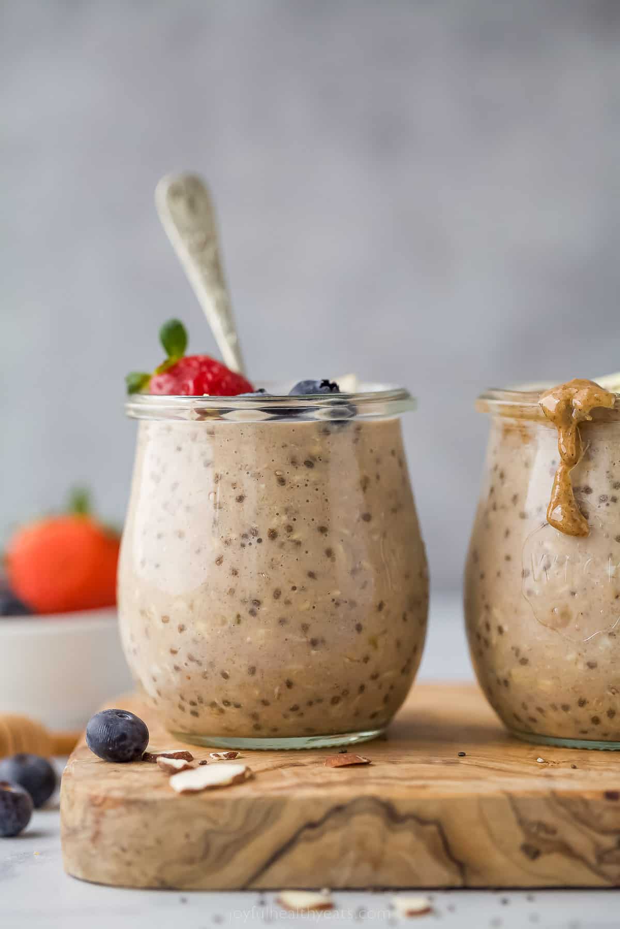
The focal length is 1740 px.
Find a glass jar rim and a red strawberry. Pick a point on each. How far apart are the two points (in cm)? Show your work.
Glass jar rim: pixel (275, 405), depth ≈ 40.9 cm
Red strawberry: pixel (187, 371), depth ≈ 43.2 cm
Gap across the image ≈ 2.4 cm
Depth gap = 43.2 - 40.9 = 2.3 cm
Distance = √(gap across the image² + depth gap²) = √(2.4² + 2.3²) = 3.3 cm
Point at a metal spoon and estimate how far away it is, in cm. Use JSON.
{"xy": [200, 255], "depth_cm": 46.8}
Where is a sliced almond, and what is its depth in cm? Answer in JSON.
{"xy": [209, 778], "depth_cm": 38.7}
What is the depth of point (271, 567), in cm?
40.9
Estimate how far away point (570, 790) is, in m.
0.38
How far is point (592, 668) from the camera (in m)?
0.40
